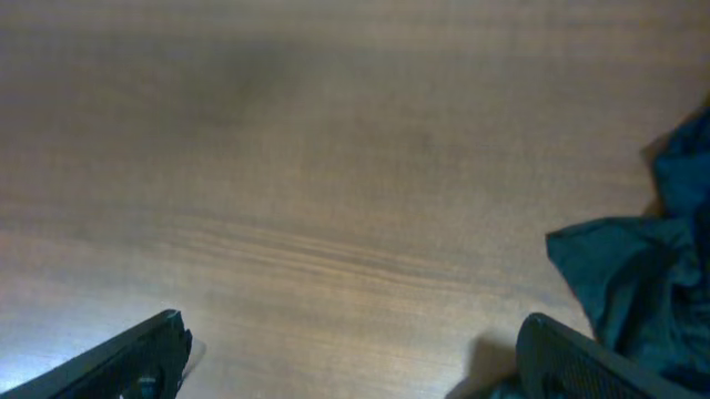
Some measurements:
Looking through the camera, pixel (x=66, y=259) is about 16.5 inches away.
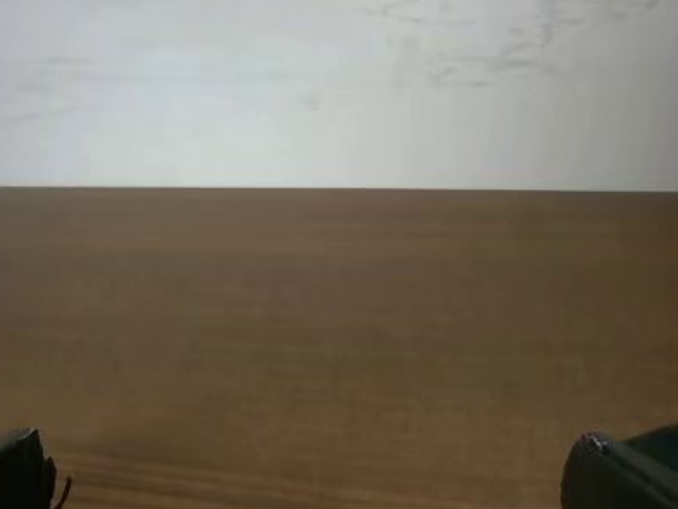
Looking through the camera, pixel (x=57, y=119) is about 24.2 inches away.
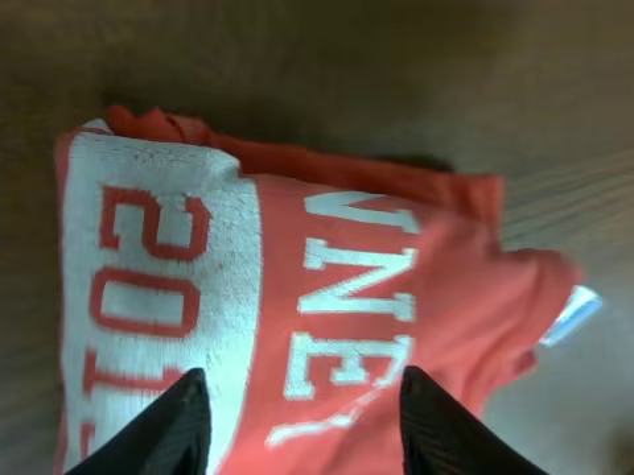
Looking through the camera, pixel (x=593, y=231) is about 12.5 inches away.
